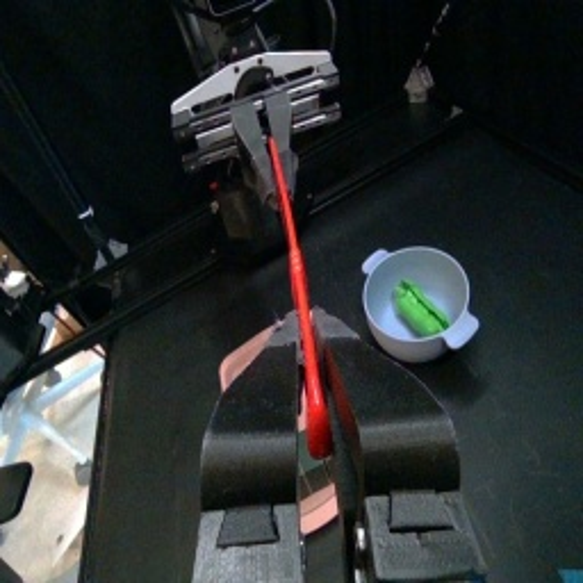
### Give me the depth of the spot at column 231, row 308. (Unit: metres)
about 0.622 m

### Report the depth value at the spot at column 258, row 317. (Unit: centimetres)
about 58.7 cm

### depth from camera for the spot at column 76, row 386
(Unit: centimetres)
about 147.2 cm

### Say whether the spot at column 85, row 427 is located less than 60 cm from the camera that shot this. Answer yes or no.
no

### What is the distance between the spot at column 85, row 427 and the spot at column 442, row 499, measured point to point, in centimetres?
about 165.4 cm

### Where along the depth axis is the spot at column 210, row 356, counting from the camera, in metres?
about 0.566 m

